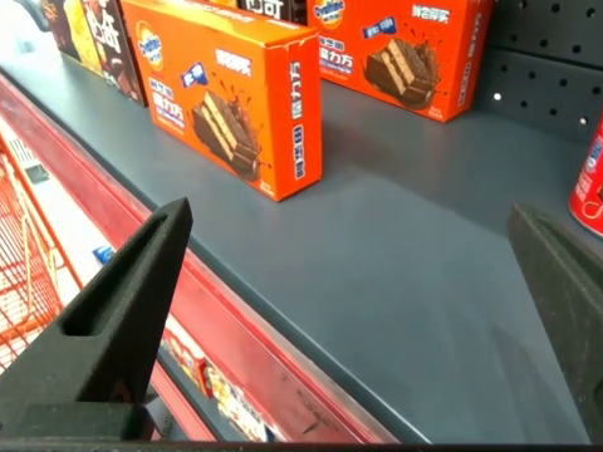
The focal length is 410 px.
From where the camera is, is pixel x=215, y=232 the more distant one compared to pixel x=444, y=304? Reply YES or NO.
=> YES
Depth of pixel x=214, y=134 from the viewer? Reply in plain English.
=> The z-distance from the camera to pixel x=214, y=134 is 30.2 cm.
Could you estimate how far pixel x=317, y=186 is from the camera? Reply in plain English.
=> Pixel x=317, y=186 has a depth from the camera of 30.0 cm.
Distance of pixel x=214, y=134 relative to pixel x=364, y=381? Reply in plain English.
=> A straight line from pixel x=364, y=381 to pixel x=214, y=134 would be 20.1 cm long.
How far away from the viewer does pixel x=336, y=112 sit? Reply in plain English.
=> Pixel x=336, y=112 appears at a camera distance of 39.4 cm.
